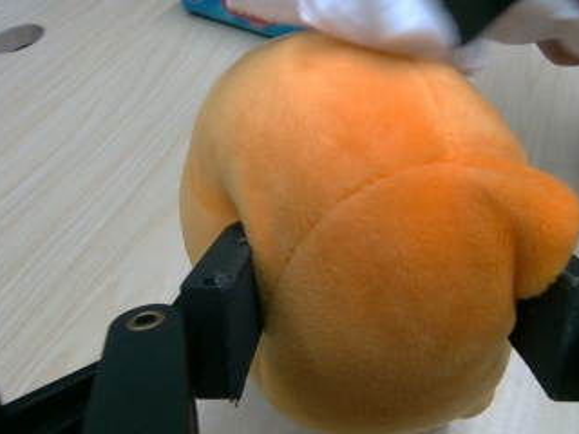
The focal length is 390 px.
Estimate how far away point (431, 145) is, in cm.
7.2
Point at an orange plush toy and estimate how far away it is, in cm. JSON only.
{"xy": [355, 152], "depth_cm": 7.3}
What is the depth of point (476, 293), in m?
0.07
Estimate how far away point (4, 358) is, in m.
0.19
